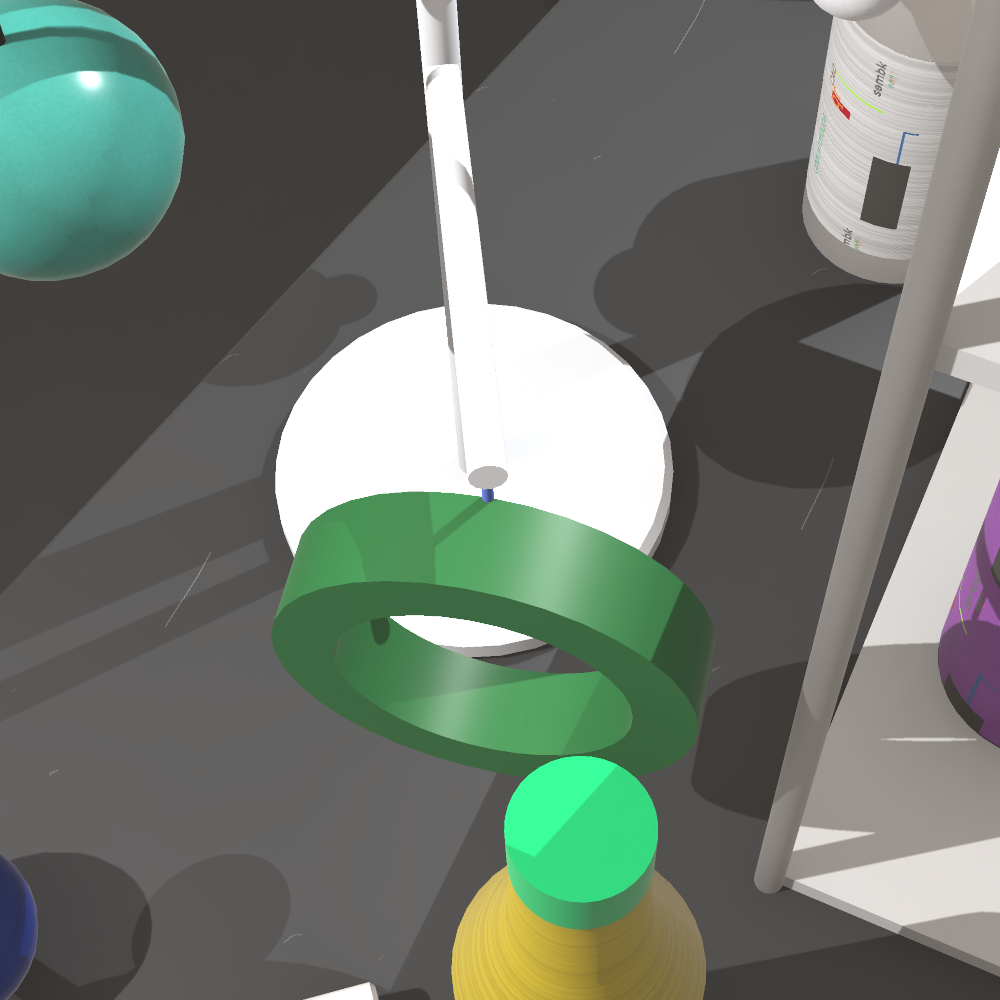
What depth would a depth sensor at the camera report for the point at 965,903? Answer in centimetres. Just the number.
60.2
What depth would a depth sensor at the camera report for the point at 579,605? Answer in centimetres. Just the number.
44.5
What depth would a depth sensor at the camera report for the point at 467,178? Answer in centimetres. Just the number.
47.6
